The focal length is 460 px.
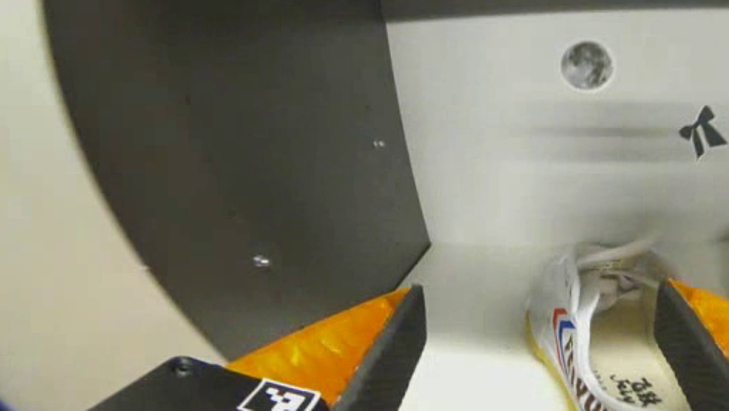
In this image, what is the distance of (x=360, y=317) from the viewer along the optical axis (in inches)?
5.66

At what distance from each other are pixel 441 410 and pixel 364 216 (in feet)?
0.525

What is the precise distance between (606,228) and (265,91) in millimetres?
309

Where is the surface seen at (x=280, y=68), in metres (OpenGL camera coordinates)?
(-0.049, 0.078, -0.235)

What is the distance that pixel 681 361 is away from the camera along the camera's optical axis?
10.7 centimetres

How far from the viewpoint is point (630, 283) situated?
0.663 ft

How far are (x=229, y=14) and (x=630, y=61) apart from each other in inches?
10.51

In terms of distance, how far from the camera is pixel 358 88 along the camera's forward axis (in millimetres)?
313

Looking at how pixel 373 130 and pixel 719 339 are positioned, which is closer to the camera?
pixel 719 339

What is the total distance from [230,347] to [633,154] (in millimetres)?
319

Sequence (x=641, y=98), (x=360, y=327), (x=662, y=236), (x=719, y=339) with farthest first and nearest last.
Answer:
(x=662, y=236) → (x=641, y=98) → (x=360, y=327) → (x=719, y=339)

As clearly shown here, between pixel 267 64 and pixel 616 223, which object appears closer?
pixel 267 64

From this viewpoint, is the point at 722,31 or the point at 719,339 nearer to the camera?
the point at 719,339

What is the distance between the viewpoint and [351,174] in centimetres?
31.6

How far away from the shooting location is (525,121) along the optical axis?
1.084 feet

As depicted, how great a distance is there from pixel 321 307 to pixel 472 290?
140 millimetres

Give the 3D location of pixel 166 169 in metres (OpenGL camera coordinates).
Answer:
(-0.081, 0.010, -0.171)

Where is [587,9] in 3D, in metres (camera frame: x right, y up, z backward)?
(0.148, 0.153, -0.256)

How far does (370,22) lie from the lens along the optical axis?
1.027 ft

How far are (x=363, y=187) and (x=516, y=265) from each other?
0.161 meters

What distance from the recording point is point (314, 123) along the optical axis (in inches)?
10.70

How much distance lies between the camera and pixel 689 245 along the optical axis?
1.096 ft

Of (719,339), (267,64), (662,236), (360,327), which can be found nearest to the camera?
(719,339)
